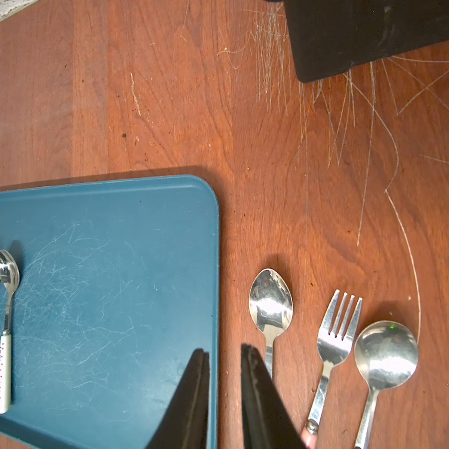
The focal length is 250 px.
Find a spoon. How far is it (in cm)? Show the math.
Pixel: (270, 296)
Endpoints: (257, 326), (291, 316)
Span in pixels = sqrt((291 - 257)^2 + (326 - 316)^2) = 35 px
True span: about 2.9 cm
Distance from the camera = focal length * true span / span in pixels = 250 * 2.9 / 35 = 20.7 cm
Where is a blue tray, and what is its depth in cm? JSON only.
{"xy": [113, 247], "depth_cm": 26.8}
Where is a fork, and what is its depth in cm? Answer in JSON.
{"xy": [335, 340], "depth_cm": 18.7}
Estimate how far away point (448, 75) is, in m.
0.180
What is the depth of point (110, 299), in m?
0.263
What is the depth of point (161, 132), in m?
0.264
